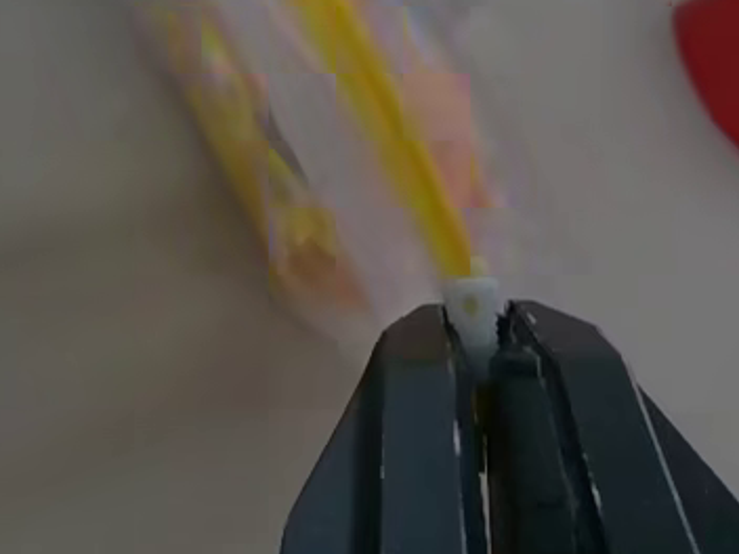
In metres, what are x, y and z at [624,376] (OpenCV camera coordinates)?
(0.023, 0.009, 0.073)

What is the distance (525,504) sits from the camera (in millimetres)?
64

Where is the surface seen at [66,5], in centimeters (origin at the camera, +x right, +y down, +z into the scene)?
(-6.9, -6.2, 18.7)

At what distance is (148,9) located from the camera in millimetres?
187

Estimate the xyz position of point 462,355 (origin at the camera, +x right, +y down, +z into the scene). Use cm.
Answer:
(1.0, 0.8, 8.5)

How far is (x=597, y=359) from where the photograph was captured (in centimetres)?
7.5

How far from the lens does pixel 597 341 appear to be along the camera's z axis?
79mm

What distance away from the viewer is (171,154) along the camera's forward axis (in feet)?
0.616

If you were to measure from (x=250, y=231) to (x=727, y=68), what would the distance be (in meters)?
0.310

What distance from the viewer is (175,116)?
188 mm

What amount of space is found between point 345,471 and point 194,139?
0.438ft

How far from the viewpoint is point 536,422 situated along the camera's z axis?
71 mm

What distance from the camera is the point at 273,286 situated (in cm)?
18.2

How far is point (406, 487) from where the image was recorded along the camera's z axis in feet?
0.207
